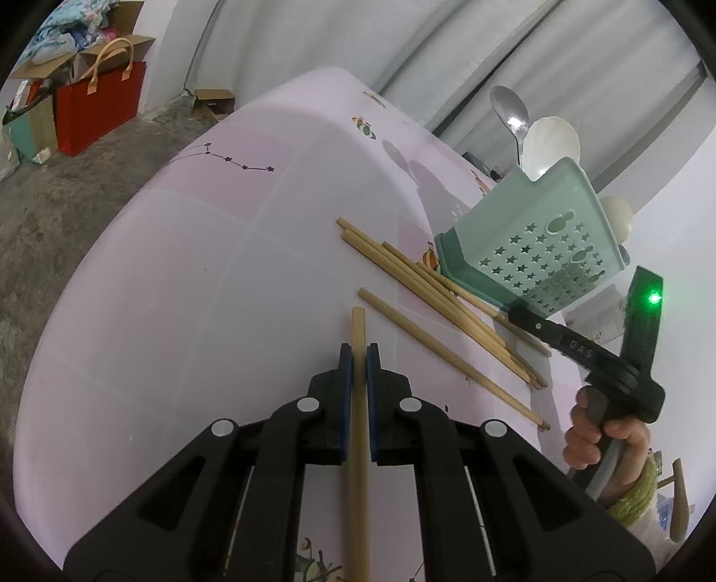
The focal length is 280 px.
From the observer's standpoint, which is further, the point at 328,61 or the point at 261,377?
the point at 328,61

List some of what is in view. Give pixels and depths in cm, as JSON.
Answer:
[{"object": "pink bench", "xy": [179, 314], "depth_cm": 9.1}, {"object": "metal spoon", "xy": [510, 112], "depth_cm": 16.1}, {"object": "mint-green utensil basket", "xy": [537, 251], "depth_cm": 18.8}]

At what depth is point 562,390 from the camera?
26.5 cm

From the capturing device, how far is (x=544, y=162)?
0.576 feet

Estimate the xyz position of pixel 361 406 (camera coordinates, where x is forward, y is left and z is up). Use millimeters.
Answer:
(111, -1, -52)

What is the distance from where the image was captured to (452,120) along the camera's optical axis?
3.001 feet

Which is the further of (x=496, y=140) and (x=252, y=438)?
(x=496, y=140)

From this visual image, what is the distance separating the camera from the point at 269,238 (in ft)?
0.446

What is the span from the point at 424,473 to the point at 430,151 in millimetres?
479

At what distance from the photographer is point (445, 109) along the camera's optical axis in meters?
0.870

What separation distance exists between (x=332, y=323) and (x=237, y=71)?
1200 millimetres

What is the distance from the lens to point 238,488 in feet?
0.168

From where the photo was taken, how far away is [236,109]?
86.9 centimetres

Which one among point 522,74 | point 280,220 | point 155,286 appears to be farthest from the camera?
point 522,74

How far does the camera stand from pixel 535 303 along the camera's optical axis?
0.817 ft

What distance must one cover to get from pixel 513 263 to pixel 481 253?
34mm

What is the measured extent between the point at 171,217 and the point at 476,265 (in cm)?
20.9

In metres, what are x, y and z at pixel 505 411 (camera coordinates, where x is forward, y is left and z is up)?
(0.174, -0.113, -0.098)
